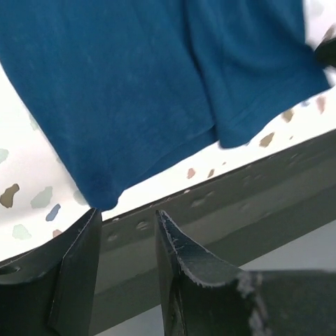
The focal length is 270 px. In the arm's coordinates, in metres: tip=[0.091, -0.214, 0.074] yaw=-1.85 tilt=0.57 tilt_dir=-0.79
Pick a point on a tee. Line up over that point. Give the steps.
Tee: at (124, 91)
Going straight down, the gripper lands at: (105, 175)
Offset right in the picture ≈ 0.016 m
Offset up in the picture ≈ 0.060 m
Picture right, in the arm's axes = (cos(yaw), sin(yaw)) = (cos(-1.85), sin(-1.85)) = (-0.276, -0.961)
Picture up, in the arm's axes = (-sin(yaw), cos(yaw)) = (0.961, -0.276)
Move = offset right × picture right + offset up × picture up = 0.016 × (-0.276, -0.961) + 0.060 × (0.961, -0.276) = (0.053, -0.032) m
Target = tip + move = (0.091, -0.214) + (0.053, -0.032) = (0.144, -0.246) m
Distance to move = √(0.053² + (-0.032)²) = 0.062 m
Lined up to begin with (within 0.02 m)? 0.062 ≥ 0.02, so no
